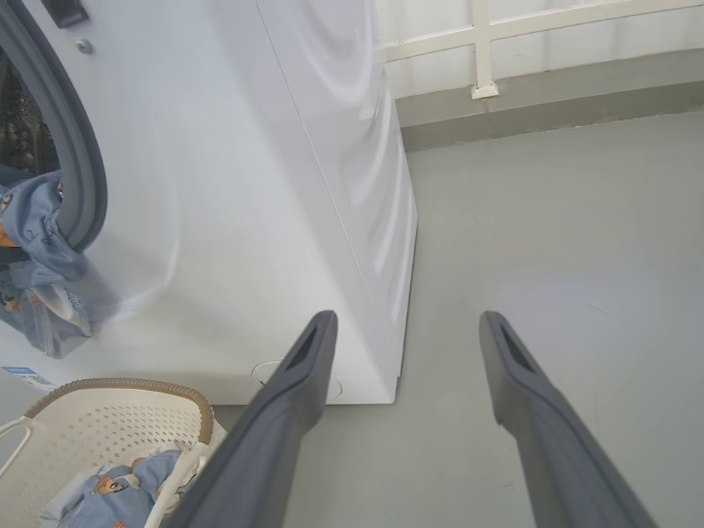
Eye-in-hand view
- which of the surface at (258, 323) and the surface at (87, 45) does the camera see from farther away
= surface at (258, 323)
- Tell me the distance from the viewpoint to the surface at (510, 486). I need it in inches. Just the number.
= 13.5
- Range to the surface at (130, 238) (inches)? Just the number.
= 12.9
- At what distance from the camera does the surface at (546, 345) appear (inches)? Just the number.
= 17.2
- Estimate the distance from the camera to the surface at (635, 241). I need it in inches. Just the number.
= 19.7
- Give the depth of the surface at (652, 372) relative to the camera. I need it in inches. Just the number.
= 14.5
